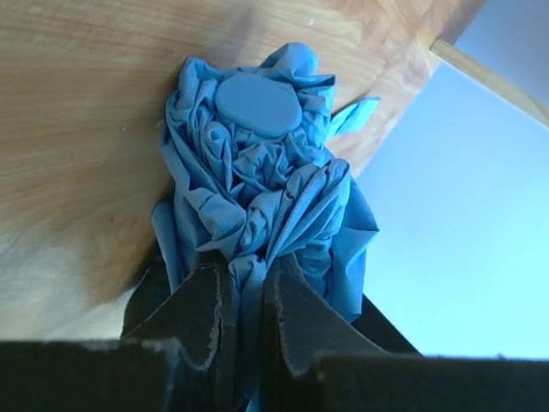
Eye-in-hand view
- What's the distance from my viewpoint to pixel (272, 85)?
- 0.129 m
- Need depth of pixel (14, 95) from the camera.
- 0.083 m
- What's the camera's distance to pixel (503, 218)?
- 0.721 m
